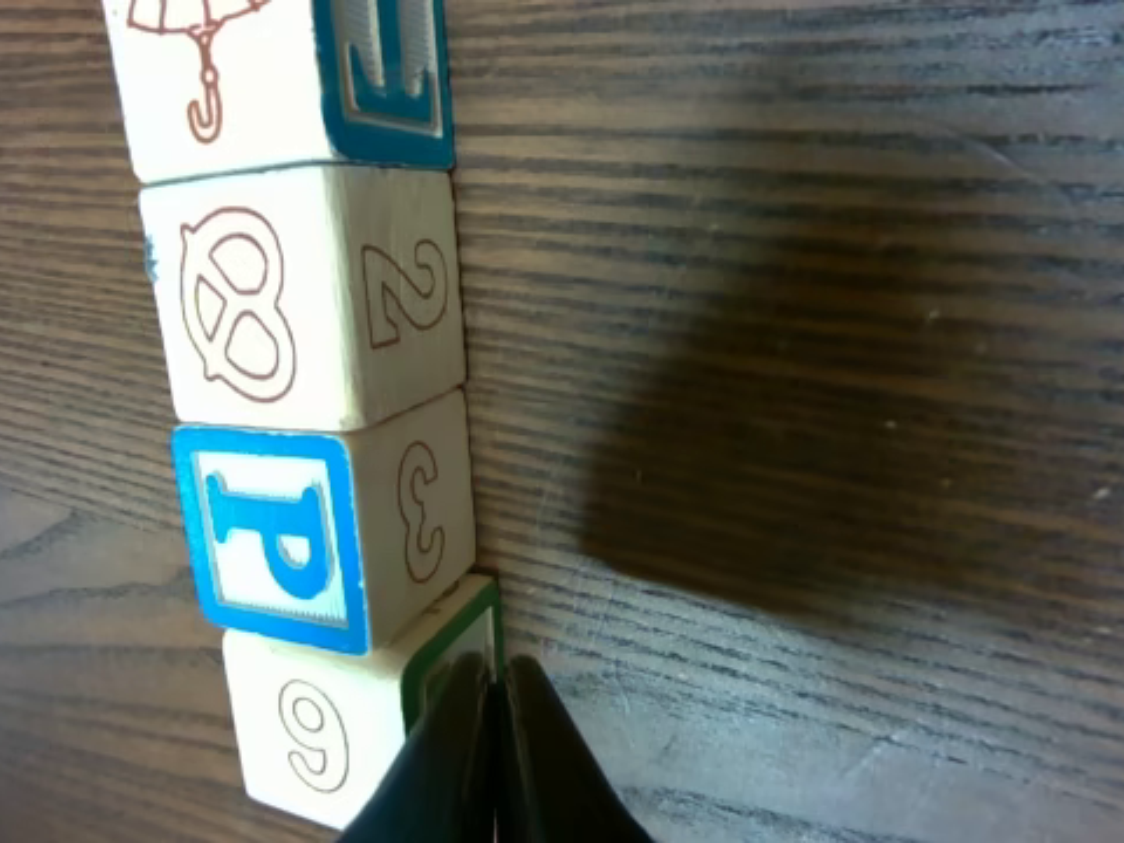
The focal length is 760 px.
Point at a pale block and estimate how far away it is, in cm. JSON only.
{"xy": [268, 83], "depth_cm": 8.4}
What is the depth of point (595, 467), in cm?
10.9
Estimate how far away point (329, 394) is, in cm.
9.2
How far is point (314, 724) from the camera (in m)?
0.11
